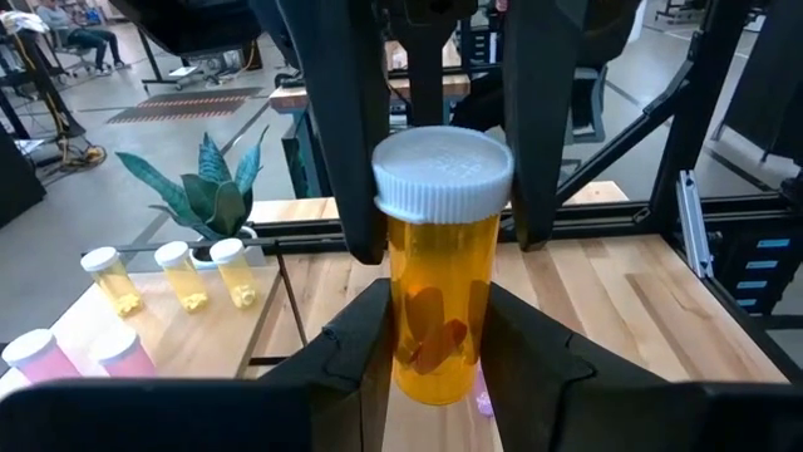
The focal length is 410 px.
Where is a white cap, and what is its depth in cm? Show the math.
Pixel: (442, 163)
Opposite edges: (374, 174), (512, 174)
Apparent size = 512 - 374 = 138 px
Real size ≈ 2.6 cm
Depth = focal length * real size / apparent size = 410 * 2.6 / 138 = 7.7 cm
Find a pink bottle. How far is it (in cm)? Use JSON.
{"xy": [34, 355], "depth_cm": 26.7}
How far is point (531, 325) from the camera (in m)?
0.08
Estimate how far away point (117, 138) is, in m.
3.77
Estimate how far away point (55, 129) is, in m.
3.81
